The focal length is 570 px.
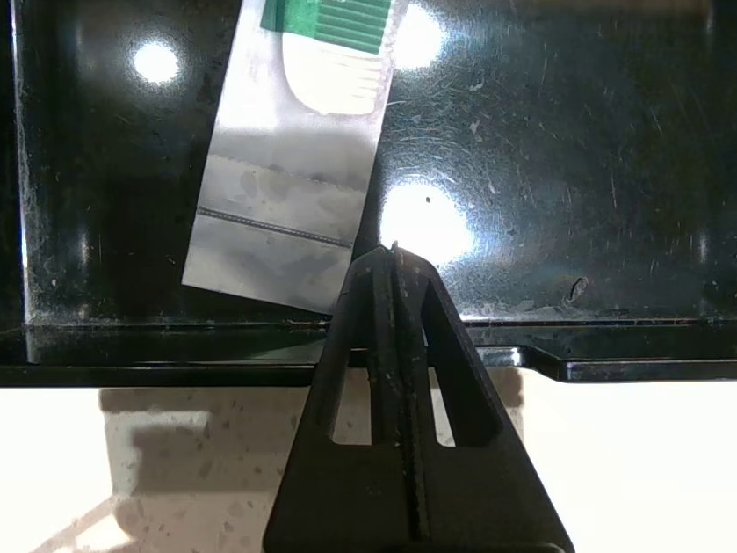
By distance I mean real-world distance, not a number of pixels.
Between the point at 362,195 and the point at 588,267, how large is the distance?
0.06 m

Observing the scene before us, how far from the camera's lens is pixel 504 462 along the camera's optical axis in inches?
3.03

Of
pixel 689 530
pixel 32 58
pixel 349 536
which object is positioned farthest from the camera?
pixel 689 530

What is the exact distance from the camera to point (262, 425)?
0.15 metres

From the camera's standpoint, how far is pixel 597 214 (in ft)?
0.46

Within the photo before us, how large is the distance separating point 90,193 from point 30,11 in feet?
0.15

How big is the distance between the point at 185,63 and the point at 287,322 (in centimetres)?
6.6

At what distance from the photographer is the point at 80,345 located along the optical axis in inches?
4.60

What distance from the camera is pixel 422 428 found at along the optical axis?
8.4cm

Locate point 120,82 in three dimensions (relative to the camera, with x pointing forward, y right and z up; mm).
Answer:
(135, -59, 46)

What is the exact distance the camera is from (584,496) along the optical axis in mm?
154

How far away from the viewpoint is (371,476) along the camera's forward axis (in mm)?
74

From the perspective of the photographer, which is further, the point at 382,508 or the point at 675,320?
the point at 675,320

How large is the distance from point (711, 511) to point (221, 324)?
13.9 centimetres

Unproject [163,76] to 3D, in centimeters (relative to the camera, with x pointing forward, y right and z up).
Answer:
(13.5, -4.9, 4.7)

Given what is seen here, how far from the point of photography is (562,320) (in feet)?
0.46

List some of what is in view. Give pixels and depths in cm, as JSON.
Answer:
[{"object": "green label", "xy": [333, 11], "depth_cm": 12.9}]

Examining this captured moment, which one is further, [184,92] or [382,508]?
[184,92]
